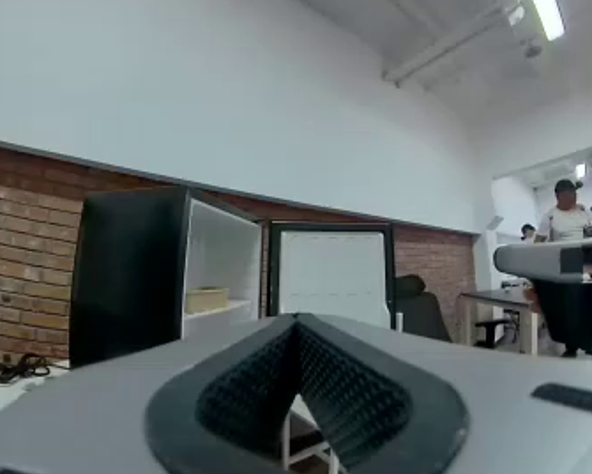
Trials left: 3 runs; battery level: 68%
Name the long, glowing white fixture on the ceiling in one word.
Light

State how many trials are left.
3 runs

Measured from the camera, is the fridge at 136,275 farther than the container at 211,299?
No

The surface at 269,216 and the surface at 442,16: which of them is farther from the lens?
The surface at 442,16

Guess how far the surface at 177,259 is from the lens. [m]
0.48 metres

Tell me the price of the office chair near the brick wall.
Can't tell from the photo.

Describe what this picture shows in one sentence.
A gripper is in the foreground of a room with a brick and white wall, an open black cabinet with a white interior holding a tan container, and people in the background at the right.

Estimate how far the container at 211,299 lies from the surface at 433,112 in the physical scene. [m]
3.03 metres

